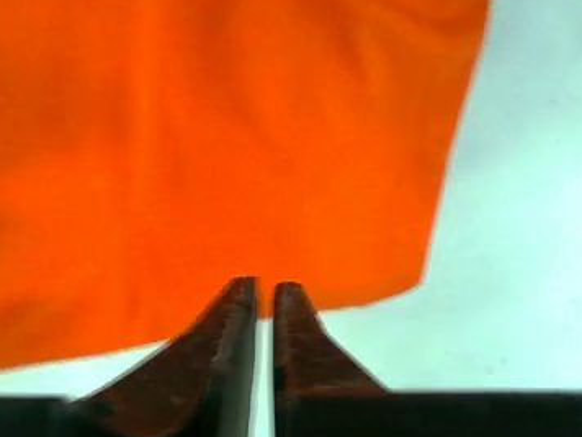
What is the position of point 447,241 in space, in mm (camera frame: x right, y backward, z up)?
(88, -364, -13)

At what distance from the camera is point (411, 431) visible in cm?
3.3

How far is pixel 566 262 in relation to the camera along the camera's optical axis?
506 mm

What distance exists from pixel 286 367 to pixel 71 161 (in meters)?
0.110

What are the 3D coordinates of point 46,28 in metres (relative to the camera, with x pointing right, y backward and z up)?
(-0.061, -0.161, 0.048)

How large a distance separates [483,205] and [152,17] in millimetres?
255

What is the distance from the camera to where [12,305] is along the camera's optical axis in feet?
0.579

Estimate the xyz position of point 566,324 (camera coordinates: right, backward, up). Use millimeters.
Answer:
(241, -560, -93)

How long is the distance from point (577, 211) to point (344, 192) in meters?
0.297

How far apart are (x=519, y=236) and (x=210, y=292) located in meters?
0.268

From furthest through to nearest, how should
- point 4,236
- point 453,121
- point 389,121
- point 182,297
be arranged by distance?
point 453,121
point 389,121
point 182,297
point 4,236

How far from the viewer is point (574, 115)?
0.418 m

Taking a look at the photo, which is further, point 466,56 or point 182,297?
point 466,56

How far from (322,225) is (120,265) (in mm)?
89

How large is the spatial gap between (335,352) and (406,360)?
11.76 inches

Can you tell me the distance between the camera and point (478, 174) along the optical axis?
14.21 inches

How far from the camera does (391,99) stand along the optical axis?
0.258 m

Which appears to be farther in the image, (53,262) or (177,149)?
(177,149)

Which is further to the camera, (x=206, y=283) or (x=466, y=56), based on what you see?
(x=466, y=56)

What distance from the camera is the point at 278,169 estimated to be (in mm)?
233

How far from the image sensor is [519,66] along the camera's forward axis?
0.349 metres

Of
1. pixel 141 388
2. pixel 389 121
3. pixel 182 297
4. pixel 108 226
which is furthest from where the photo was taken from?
pixel 389 121

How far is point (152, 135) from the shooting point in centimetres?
19.3
